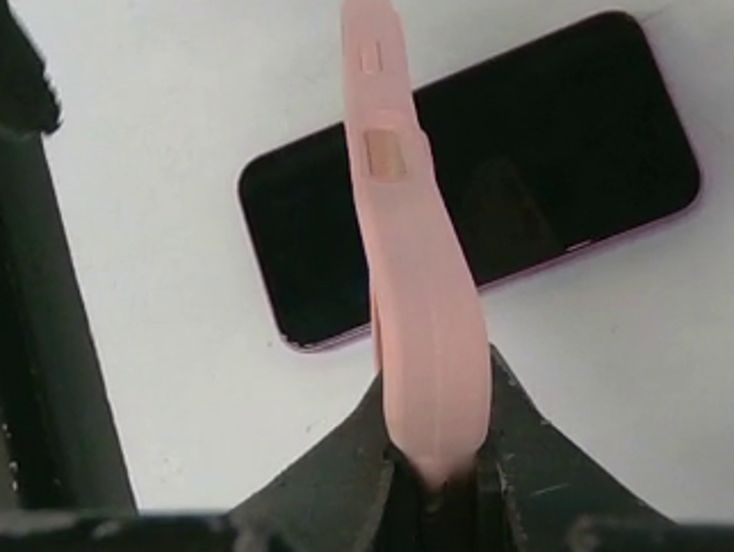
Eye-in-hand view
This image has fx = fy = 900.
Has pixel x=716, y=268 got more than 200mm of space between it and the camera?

yes

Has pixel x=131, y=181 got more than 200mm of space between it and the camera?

yes

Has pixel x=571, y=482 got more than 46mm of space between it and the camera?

yes

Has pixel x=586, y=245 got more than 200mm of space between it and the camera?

yes

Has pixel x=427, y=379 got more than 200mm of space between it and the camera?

no

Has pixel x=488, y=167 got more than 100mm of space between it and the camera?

yes

